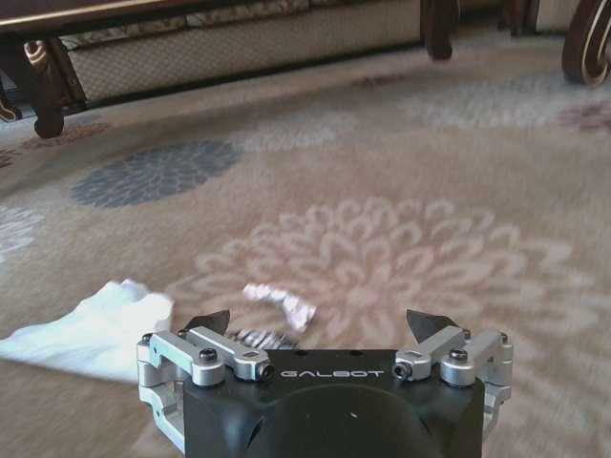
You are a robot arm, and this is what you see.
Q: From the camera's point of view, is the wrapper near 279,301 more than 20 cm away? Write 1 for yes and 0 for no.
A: 1
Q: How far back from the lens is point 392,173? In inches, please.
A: Measured from the camera, point 392,173 is 24.6 in away.
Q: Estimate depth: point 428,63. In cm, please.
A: The z-distance from the camera to point 428,63 is 148.0 cm.
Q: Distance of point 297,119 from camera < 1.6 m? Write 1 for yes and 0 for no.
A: 1
